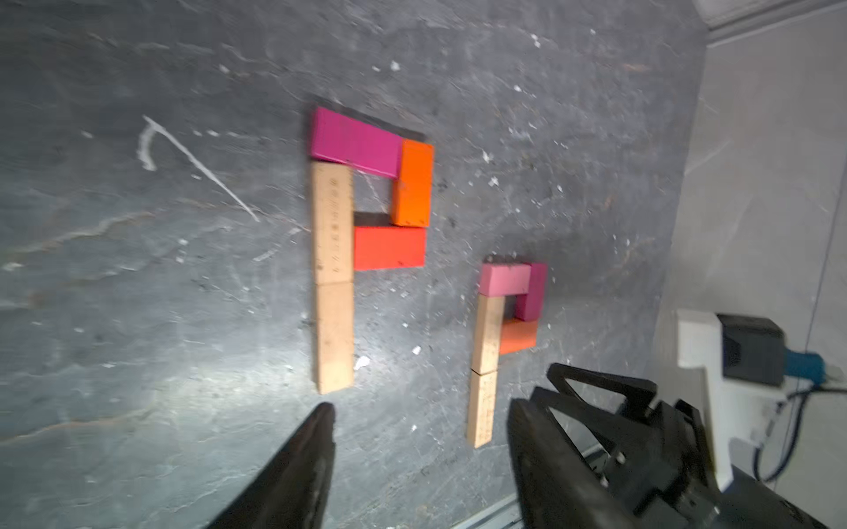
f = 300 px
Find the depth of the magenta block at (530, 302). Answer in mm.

about 327 mm

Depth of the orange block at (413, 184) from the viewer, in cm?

about 22.5 cm

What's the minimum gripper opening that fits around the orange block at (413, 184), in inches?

about 1.2 in

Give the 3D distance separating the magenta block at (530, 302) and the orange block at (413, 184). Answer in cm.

about 19.1 cm

